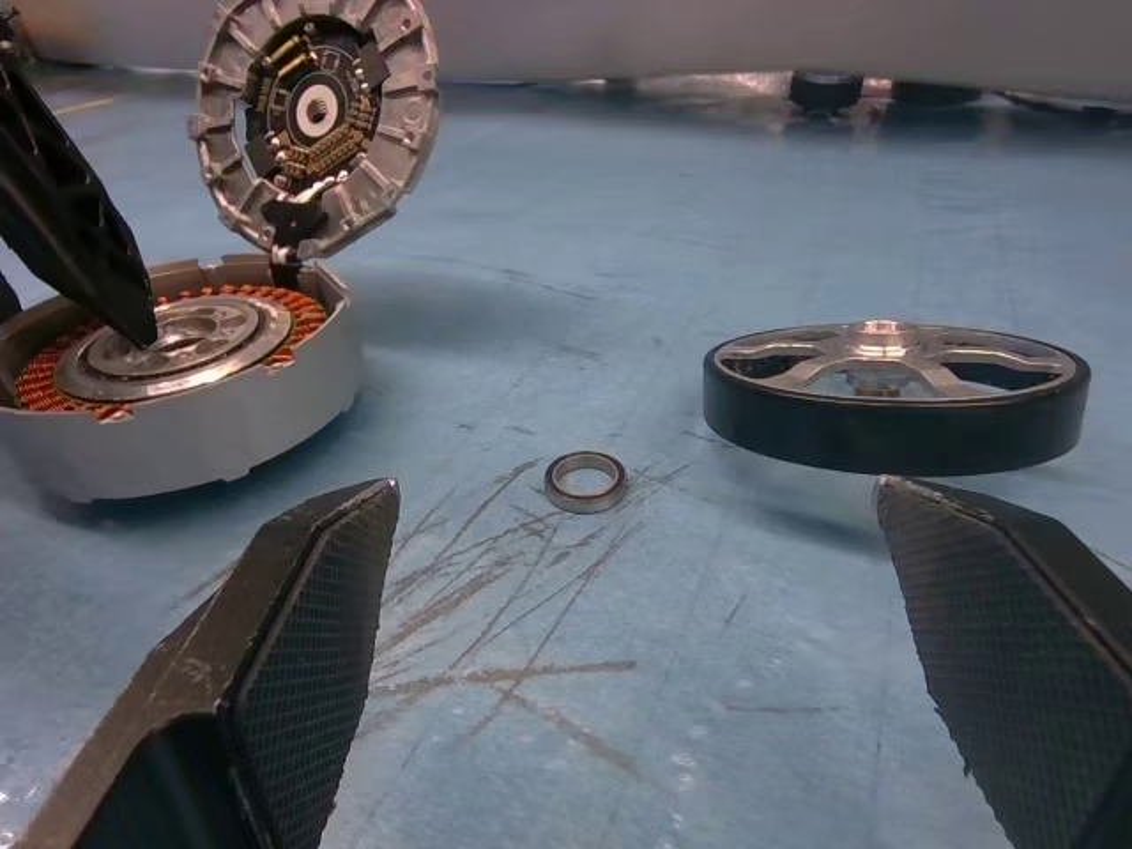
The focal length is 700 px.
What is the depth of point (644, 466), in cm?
18.4
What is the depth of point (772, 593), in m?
0.147
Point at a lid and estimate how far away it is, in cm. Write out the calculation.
Pixel: (312, 131)
Edge pixels: (190, 130), (435, 130)
Size in the image = 435 − 190 = 245 px
Real size ≈ 7.8 cm
Depth = focal length × real size / size in the image = 700 × 7.8 / 245 = 22.3 cm
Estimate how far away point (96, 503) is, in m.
0.181
